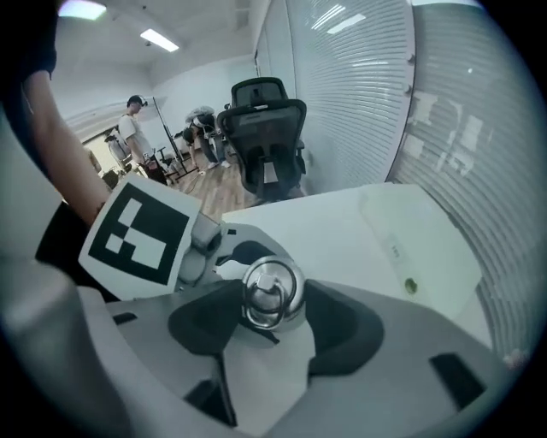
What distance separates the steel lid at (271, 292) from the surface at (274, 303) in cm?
0.9cm

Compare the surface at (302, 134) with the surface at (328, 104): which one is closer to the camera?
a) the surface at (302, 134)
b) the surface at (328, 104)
b

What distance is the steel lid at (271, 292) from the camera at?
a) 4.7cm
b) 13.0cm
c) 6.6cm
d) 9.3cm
d

